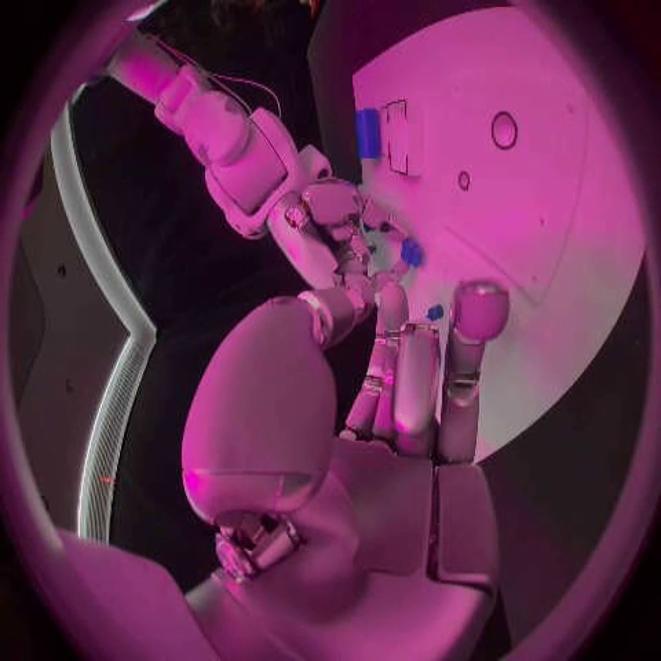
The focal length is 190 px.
<question>How far away from the viewer does the point at (456, 207) sit?</question>
<answer>13.0cm</answer>
<question>How far away from the viewer does the point at (431, 276) sit?</question>
<answer>20.2cm</answer>
<question>How far away from the viewer does the point at (435, 139) sit?</question>
<answer>12.1cm</answer>
<question>How far away from the viewer does the point at (371, 153) sit?</question>
<answer>21.3cm</answer>
<question>How far away from the viewer does the point at (417, 254) sit?</question>
<answer>20.8cm</answer>
<question>How far away from the viewer does the point at (444, 193) sit?</question>
<answer>13.9cm</answer>
